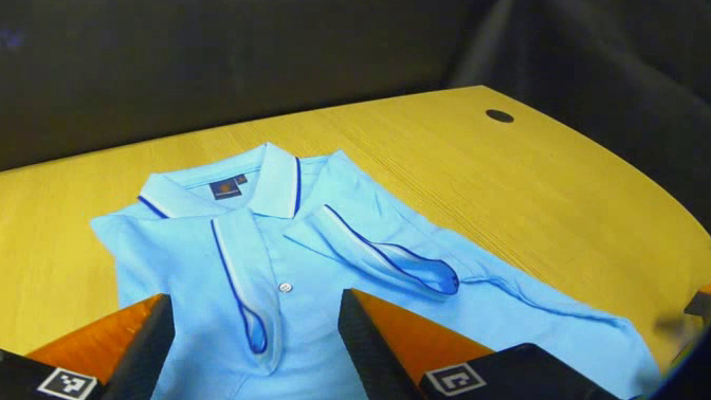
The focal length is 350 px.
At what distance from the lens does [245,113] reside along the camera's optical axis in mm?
435

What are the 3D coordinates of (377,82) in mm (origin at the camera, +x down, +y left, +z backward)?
(-216, -44, -528)

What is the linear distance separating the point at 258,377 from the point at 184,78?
37.3 cm

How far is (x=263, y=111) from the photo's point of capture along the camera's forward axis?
0.45m

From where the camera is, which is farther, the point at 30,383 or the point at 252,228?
the point at 252,228

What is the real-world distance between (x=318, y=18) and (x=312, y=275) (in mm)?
370

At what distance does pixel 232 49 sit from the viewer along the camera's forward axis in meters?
0.36

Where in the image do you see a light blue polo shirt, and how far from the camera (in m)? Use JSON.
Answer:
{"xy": [265, 305], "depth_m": 0.212}

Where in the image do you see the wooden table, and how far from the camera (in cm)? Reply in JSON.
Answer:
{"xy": [20, 262], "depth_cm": 17.9}

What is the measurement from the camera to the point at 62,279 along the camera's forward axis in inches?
7.23

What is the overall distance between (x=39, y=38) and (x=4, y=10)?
6.5cm

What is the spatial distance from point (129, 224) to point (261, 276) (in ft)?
0.41

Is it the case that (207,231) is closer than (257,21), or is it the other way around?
(207,231)

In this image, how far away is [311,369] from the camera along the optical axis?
18.1 cm

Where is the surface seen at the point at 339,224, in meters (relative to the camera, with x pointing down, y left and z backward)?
(0.023, 0.013, -0.271)

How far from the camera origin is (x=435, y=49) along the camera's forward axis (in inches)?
21.61

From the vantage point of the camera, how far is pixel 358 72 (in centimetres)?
49.5

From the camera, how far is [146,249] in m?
0.22

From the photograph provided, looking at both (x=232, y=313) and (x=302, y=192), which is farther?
(x=302, y=192)
